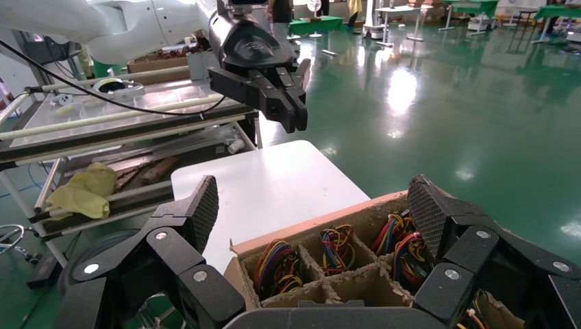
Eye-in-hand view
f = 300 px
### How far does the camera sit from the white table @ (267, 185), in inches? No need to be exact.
41 in.

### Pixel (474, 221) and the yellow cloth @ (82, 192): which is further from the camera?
The yellow cloth @ (82, 192).

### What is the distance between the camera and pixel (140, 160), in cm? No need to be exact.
172 cm.

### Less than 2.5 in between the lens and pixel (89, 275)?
No.

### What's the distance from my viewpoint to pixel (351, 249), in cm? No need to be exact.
49 cm.

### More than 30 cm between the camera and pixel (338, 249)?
Yes.

